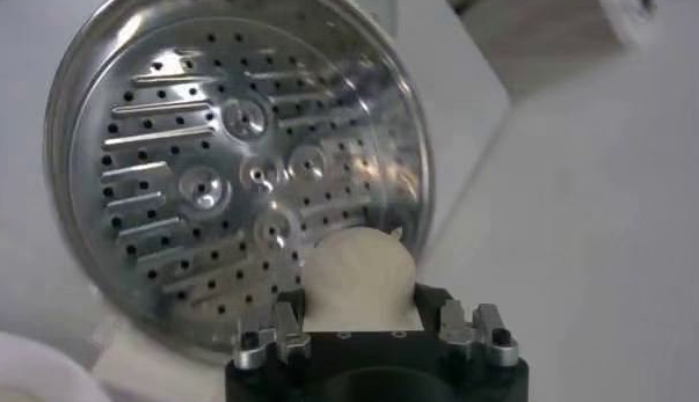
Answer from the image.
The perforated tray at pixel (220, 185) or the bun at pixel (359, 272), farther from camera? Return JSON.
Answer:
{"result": "perforated tray"}
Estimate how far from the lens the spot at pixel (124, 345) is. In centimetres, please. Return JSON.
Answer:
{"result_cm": 23.5}
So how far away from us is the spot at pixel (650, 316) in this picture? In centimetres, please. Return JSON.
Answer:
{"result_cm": 35.8}
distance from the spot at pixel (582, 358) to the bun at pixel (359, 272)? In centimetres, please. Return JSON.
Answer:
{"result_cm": 29.3}
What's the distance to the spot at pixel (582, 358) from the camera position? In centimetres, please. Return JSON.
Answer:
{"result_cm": 37.1}
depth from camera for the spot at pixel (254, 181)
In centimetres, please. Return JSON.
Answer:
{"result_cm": 33.9}
